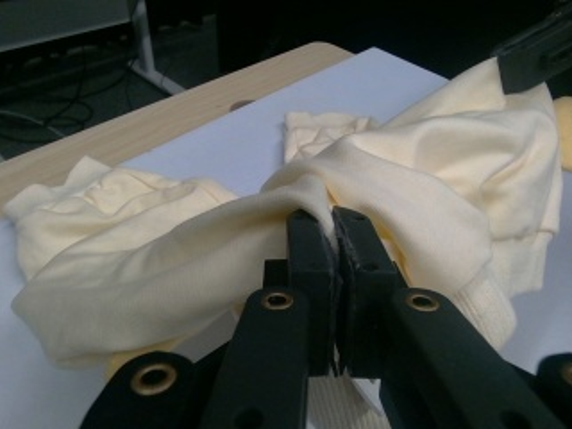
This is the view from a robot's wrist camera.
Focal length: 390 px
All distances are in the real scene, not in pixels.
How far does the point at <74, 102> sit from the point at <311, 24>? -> approximately 1038 mm
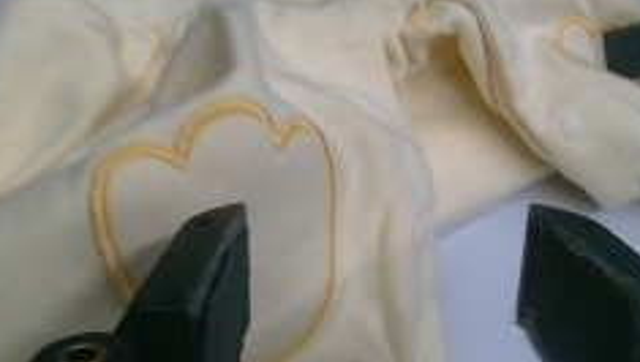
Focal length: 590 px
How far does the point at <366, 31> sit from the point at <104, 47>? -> approximately 85 mm
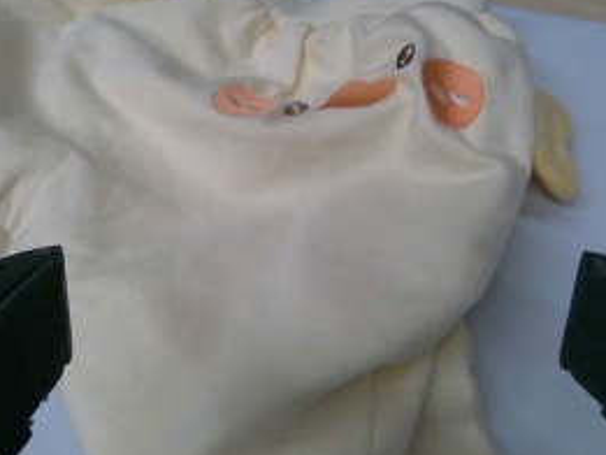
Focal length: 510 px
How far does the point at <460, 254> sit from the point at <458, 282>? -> approximately 9 mm
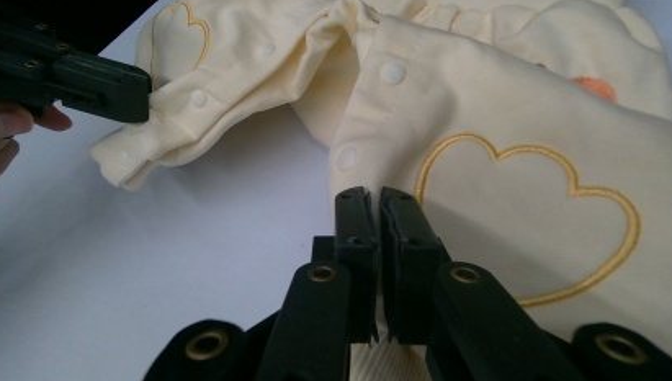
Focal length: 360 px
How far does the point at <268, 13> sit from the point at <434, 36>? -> approximately 95 mm
